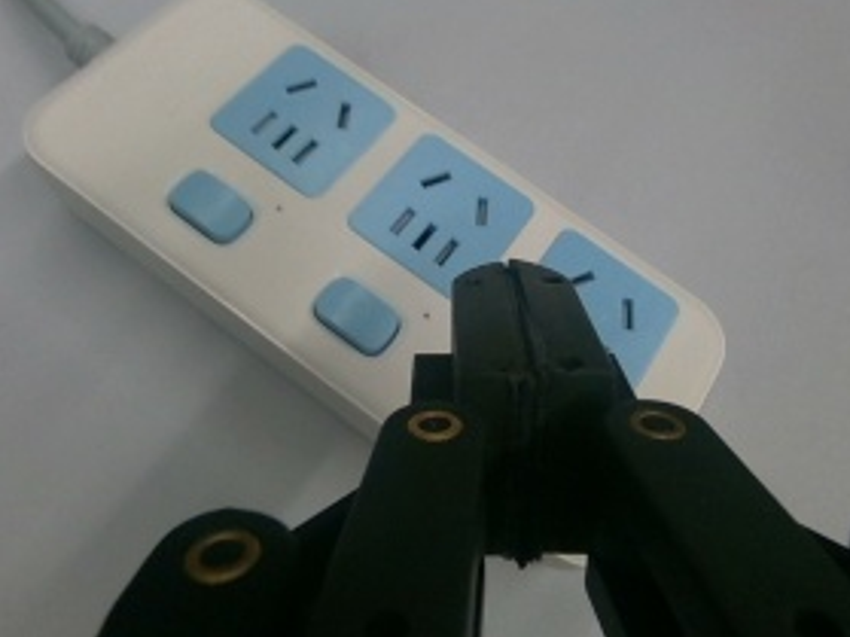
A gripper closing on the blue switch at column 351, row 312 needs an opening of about 12 mm.
